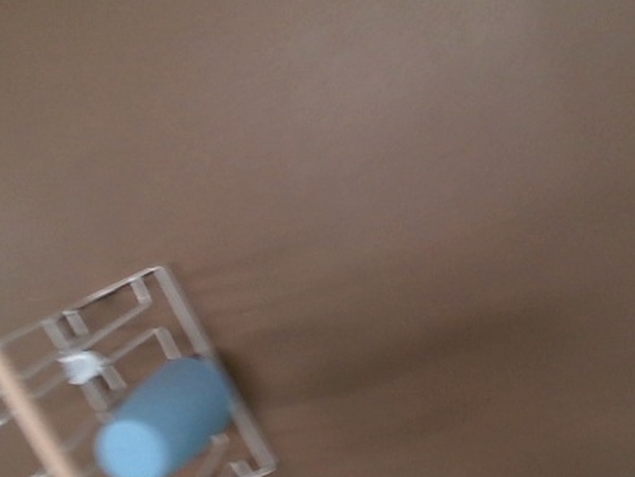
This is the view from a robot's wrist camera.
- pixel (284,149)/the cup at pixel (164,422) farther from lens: Pixel (284,149)
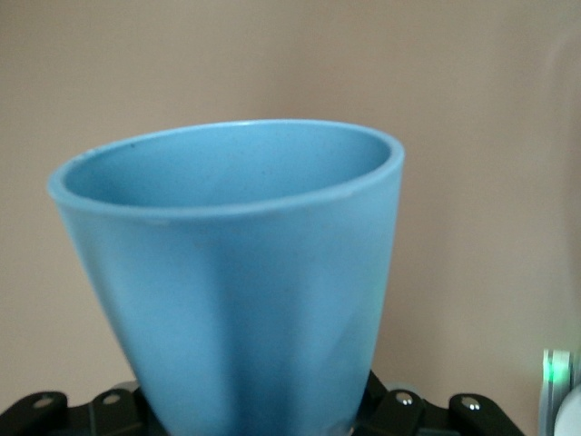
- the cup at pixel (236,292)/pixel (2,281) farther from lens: Pixel (2,281)
